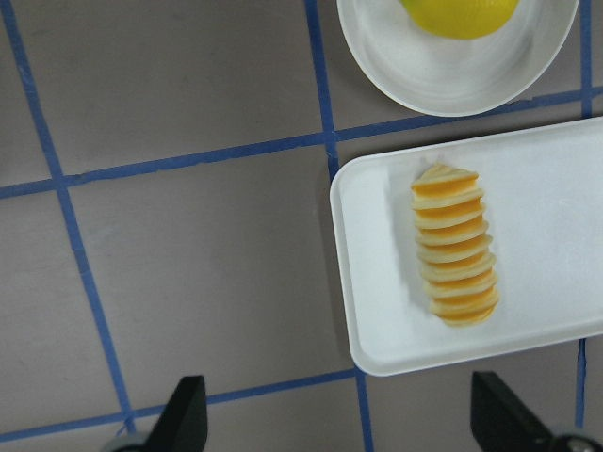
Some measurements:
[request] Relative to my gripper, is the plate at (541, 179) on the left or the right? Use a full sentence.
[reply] Measured against the claw, the plate at (541, 179) lies right.
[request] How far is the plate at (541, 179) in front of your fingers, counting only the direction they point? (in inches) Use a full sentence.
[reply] Depth-wise, along the approach, the plate at (541, 179) lies in front of the fingers by 10.3in.
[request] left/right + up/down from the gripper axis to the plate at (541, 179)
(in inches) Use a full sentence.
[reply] In the gripper's own frame, pointing the fingers straight at the plate at (541, 179) calls for a shift of 8.4in to the right and 3.1in up.
